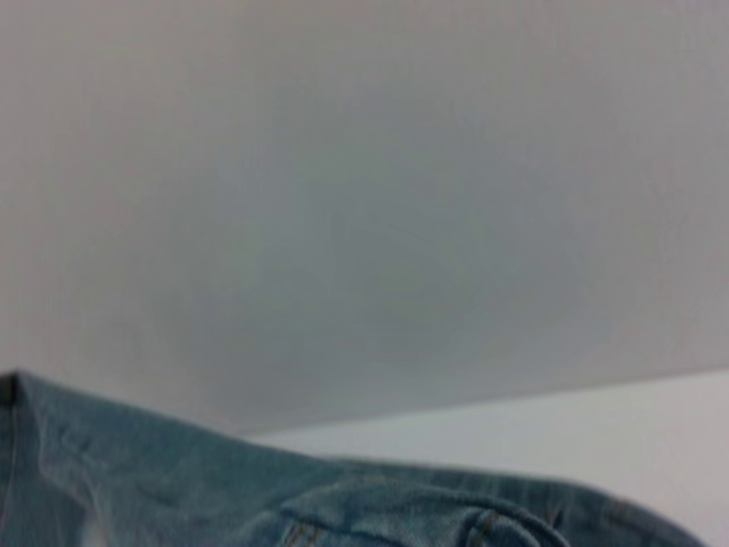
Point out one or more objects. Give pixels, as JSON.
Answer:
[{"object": "grey wall", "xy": [399, 205]}]

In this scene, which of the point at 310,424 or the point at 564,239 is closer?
the point at 564,239

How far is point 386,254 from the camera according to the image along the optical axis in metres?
0.485

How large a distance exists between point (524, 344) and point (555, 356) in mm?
22

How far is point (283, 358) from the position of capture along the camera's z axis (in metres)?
0.608

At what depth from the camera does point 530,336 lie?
0.472 m

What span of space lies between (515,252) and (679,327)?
107 millimetres

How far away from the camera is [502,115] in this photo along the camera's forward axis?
38.5 centimetres

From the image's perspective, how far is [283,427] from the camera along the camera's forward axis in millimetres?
659

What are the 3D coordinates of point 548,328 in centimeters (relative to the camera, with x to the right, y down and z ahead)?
(11.8, 3.6, 46.2)

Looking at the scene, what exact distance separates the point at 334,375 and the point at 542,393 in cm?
18.0

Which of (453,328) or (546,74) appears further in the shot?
(453,328)

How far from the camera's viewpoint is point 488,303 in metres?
0.471

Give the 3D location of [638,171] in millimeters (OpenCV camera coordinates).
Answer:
(145, -56, 378)

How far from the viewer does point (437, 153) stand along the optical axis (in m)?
0.417

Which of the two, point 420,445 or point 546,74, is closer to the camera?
point 546,74

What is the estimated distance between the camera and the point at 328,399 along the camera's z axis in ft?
1.997

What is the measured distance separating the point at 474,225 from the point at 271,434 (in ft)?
1.107
